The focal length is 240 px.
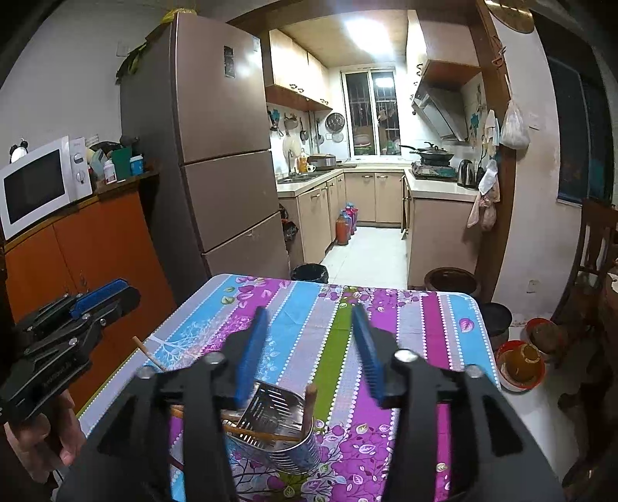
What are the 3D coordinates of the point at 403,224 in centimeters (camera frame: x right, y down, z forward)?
(112.8, -37.1, 268.6)

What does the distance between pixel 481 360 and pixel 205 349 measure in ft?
1.83

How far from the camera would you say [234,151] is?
2.991 ft

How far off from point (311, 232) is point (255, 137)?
106.9 cm

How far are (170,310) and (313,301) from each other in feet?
2.59

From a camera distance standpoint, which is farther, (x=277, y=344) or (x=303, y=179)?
(x=303, y=179)

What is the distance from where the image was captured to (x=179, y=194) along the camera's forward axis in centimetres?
78.1

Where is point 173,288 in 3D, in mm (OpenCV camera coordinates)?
(-711, 172, 1081)

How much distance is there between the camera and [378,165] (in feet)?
9.42

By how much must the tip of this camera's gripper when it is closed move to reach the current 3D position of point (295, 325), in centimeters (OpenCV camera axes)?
(-3.3, 11.6, 37.1)

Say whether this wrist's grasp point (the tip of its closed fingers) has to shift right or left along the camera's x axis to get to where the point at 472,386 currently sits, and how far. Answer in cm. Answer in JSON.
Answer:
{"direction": "right", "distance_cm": 5.6}

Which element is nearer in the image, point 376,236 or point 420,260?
point 420,260

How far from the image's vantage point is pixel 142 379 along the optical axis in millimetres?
64

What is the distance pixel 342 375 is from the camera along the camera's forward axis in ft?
1.21

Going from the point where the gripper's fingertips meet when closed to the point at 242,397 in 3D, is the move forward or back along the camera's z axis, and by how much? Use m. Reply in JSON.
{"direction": "back", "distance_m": 0.056}

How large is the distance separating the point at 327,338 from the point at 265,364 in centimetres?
13.3

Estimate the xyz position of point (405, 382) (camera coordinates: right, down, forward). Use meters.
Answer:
(0.033, 0.044, 0.068)

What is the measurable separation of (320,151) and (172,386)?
349.5cm

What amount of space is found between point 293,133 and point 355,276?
1.87 metres

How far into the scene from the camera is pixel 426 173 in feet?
5.67

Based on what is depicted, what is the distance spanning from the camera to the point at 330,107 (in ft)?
8.96

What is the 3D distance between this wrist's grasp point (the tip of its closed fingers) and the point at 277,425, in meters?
0.27

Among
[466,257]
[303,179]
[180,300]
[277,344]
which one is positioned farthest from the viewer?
[303,179]

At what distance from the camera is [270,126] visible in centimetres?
219.9

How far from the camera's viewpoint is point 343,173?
2851mm

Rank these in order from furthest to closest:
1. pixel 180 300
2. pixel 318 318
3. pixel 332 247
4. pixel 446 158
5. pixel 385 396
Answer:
pixel 332 247, pixel 446 158, pixel 180 300, pixel 318 318, pixel 385 396

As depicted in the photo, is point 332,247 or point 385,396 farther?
point 332,247
